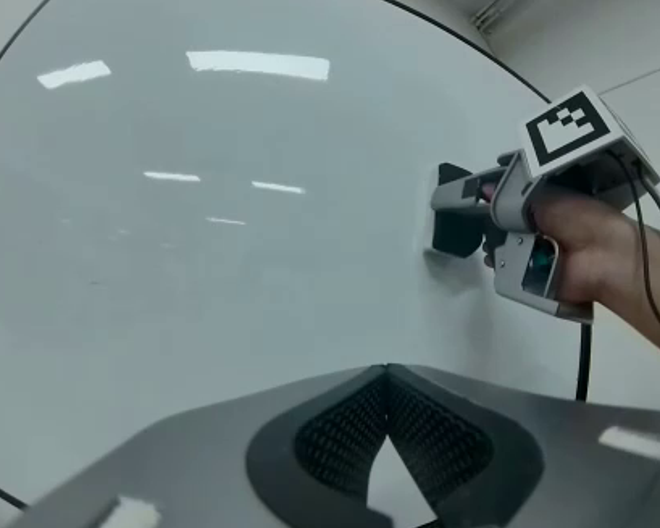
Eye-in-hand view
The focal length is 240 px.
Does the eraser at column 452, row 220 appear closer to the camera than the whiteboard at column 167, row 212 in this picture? No.
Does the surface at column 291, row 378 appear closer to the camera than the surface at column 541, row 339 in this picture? Yes.
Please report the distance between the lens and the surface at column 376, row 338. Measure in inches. Roughly 9.5 inches.
